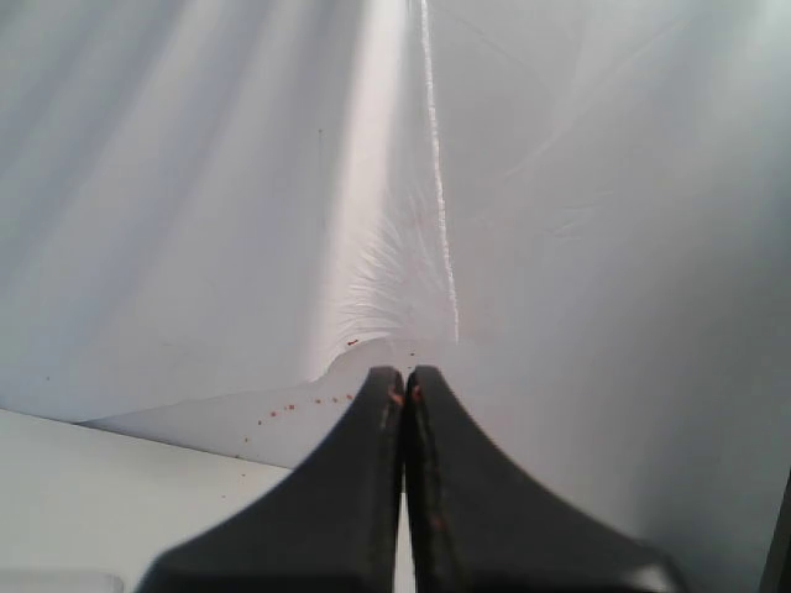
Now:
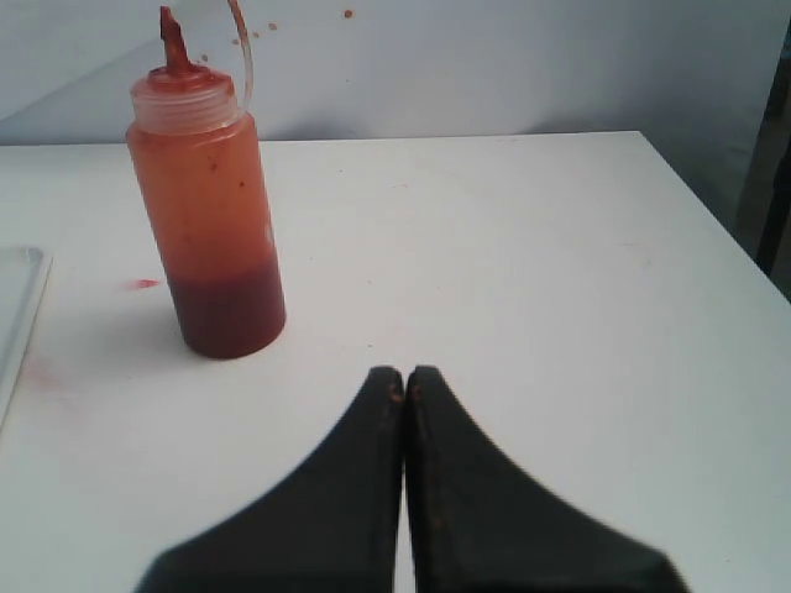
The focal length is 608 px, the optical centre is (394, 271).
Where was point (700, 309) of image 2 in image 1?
out of view
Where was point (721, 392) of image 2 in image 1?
out of view
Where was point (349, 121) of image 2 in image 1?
hidden
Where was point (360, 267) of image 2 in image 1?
out of view
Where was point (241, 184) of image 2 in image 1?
out of view
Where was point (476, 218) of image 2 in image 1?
out of view
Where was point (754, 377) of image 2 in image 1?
out of view
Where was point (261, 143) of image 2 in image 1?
hidden
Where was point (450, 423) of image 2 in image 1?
on the gripper
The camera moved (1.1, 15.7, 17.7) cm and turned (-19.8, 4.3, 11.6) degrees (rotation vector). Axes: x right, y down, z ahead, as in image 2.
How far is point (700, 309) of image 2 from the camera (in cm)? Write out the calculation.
In image 1: out of view, so can't triangulate
Depth by eye ≈ 43.1 cm
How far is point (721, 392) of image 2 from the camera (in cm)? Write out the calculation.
In image 1: out of view, so can't triangulate
Depth by eye ≈ 36.5 cm
